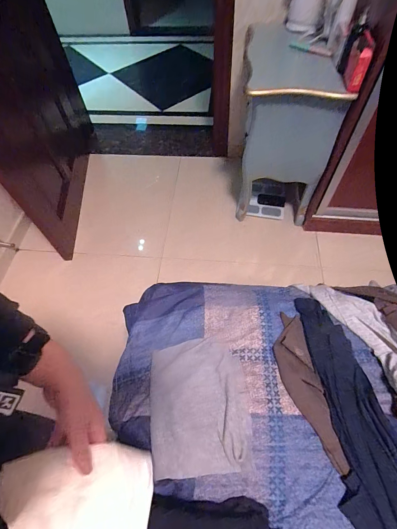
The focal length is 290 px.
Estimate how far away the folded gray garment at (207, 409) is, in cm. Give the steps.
Edge pixels: (200, 338), (200, 477)
Real size ≈ 26.2 cm
Apparent size = 477 - 338 = 139 px
Distance = focal length * real size / apparent size = 290 * 26.2 / 139 = 54.7 cm
